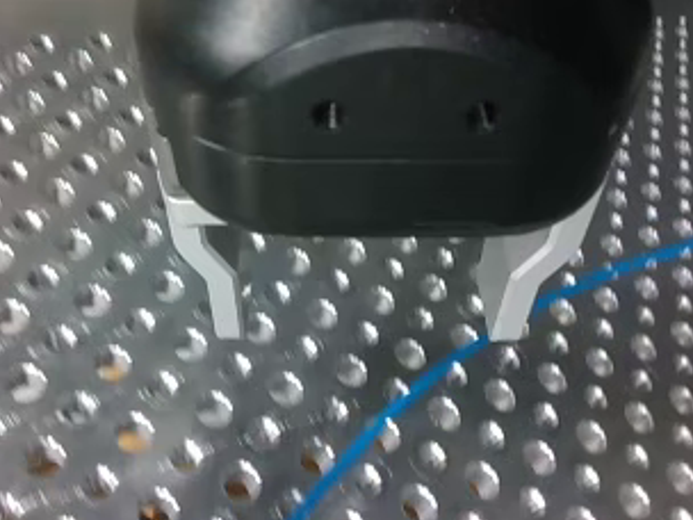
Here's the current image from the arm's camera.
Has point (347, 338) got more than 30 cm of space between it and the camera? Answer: Nope.
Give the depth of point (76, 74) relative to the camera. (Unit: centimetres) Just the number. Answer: 23.4
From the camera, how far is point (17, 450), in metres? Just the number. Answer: 0.151
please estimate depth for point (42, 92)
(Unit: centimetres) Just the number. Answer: 22.4
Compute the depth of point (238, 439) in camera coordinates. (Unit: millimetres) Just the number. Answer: 168
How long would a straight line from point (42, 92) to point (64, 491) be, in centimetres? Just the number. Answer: 13.4
